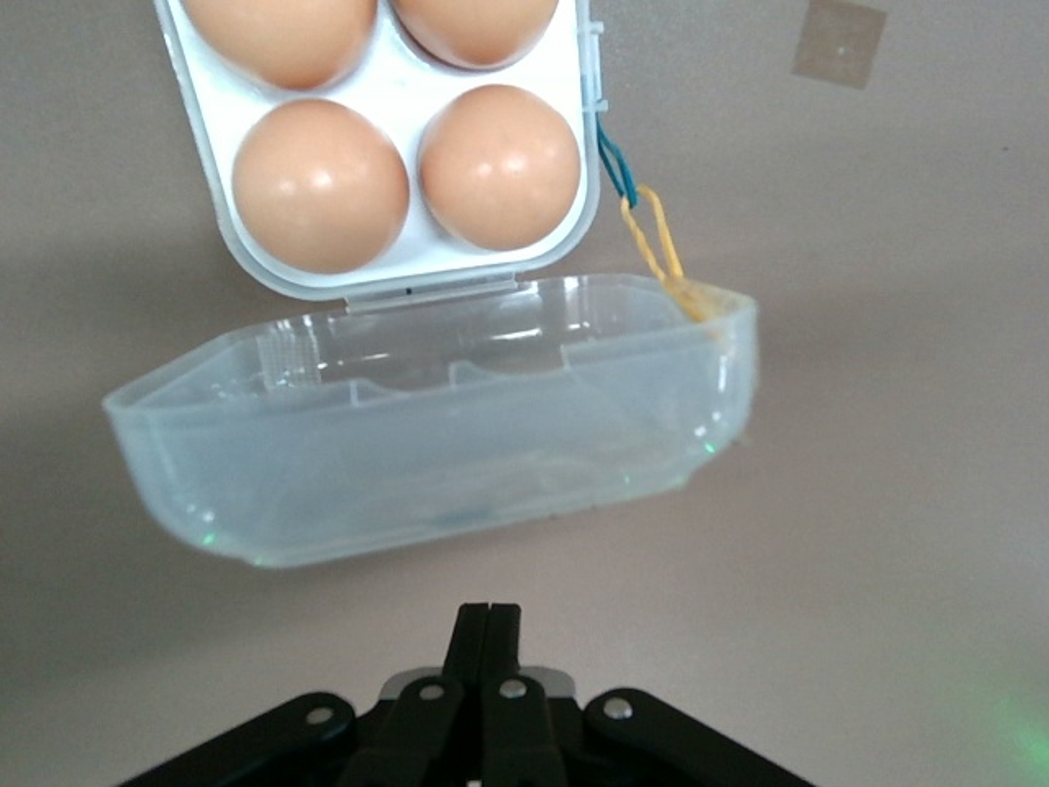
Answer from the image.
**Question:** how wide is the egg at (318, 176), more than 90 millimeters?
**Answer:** No

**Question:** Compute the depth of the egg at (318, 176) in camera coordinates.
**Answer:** ~147 millimeters

